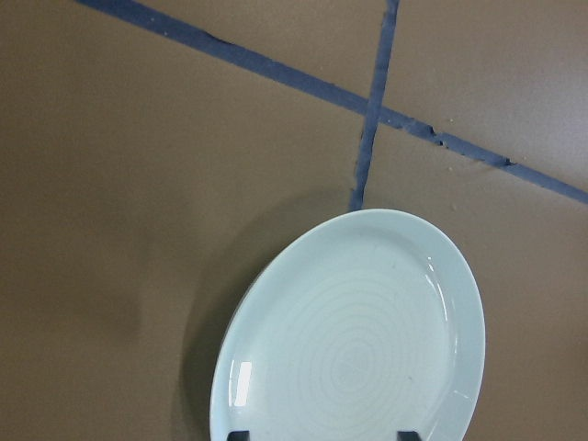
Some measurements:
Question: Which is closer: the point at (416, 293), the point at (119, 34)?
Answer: The point at (119, 34).

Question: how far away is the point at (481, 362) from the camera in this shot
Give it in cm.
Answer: 28.6 cm.

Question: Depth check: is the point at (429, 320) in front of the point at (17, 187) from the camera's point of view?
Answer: No.

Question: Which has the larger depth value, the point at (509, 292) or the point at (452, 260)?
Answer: The point at (509, 292).

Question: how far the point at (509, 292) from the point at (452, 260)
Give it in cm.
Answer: 8.8 cm.

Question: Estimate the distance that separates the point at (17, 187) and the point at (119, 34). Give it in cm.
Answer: 7.7 cm.

